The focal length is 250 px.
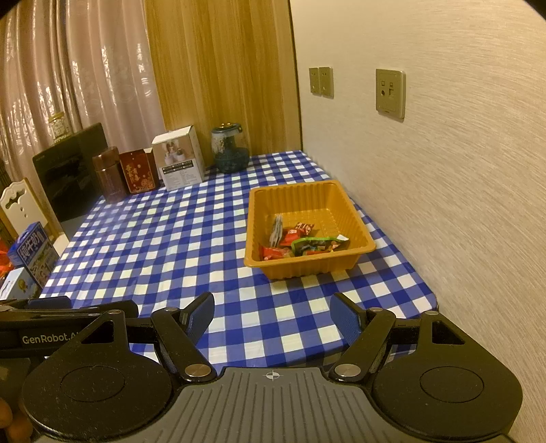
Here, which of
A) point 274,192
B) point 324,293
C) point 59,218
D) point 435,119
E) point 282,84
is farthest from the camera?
point 59,218

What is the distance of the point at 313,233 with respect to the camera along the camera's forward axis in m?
0.54

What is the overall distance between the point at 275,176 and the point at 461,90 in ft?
2.06

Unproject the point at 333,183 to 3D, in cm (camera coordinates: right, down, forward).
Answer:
(14.6, -12.2, 58.4)

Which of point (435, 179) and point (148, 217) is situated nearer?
point (435, 179)

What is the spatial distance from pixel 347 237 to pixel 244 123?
62.5 cm

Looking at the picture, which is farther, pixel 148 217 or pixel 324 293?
pixel 148 217

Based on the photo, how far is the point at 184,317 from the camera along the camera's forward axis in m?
0.10

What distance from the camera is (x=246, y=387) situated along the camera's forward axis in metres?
0.05

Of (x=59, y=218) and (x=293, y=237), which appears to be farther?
(x=59, y=218)

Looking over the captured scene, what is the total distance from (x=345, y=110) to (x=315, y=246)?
13.80 inches

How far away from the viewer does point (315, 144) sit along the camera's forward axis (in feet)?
2.75

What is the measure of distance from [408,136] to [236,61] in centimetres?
67.7

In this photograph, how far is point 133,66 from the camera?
123.9 cm

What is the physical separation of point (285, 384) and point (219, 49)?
0.95m

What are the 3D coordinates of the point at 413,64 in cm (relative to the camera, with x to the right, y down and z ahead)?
(21.7, -26.3, 28.0)

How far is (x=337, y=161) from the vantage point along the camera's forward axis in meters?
0.69

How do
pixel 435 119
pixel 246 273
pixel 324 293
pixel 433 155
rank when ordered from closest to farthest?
pixel 435 119 → pixel 433 155 → pixel 324 293 → pixel 246 273

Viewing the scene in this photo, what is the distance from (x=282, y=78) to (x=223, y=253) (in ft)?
2.24

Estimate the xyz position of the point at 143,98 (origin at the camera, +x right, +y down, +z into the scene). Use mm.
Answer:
(-876, -935, 1395)

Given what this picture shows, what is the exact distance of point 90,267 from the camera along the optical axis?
528 millimetres

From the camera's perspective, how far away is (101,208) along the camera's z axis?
79.5 centimetres

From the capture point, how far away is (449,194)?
0.30 metres
